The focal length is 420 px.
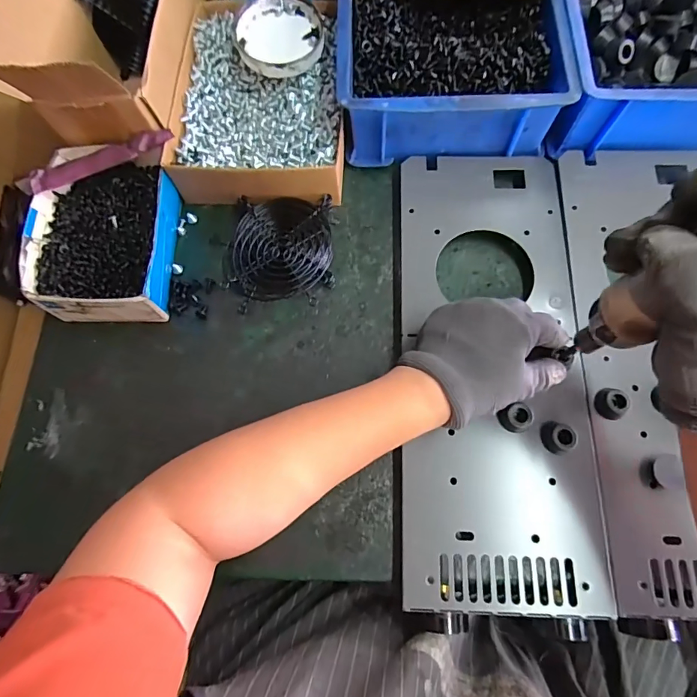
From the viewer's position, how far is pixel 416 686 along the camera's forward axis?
0.266m

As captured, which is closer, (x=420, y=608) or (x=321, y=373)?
(x=420, y=608)

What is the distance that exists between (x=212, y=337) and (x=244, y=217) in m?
0.116

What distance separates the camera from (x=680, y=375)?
0.684ft

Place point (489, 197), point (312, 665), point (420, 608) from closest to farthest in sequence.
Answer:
1. point (312, 665)
2. point (420, 608)
3. point (489, 197)

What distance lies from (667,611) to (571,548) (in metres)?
0.071

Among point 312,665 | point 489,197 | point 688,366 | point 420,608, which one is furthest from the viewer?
point 489,197

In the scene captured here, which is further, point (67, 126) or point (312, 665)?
point (67, 126)

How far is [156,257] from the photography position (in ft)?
1.188

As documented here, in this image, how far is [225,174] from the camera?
38.9 centimetres

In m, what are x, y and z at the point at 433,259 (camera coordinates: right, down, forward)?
(0.078, -0.082, 0.382)

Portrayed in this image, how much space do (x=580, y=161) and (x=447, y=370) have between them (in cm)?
27.1

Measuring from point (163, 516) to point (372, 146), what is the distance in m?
0.355

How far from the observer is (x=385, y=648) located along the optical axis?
1.012ft

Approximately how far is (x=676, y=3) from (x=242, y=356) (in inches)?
19.98

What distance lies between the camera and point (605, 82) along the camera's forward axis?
0.380 m

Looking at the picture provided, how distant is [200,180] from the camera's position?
1.293 feet

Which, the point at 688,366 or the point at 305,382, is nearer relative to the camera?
the point at 688,366

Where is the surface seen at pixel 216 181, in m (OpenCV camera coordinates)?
(-0.124, -0.157, 0.393)

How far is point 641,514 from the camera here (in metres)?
0.314

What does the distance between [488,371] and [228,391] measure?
0.216 metres

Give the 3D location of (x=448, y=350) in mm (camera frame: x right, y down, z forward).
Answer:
(70, 1, 296)

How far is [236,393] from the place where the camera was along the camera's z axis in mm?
369
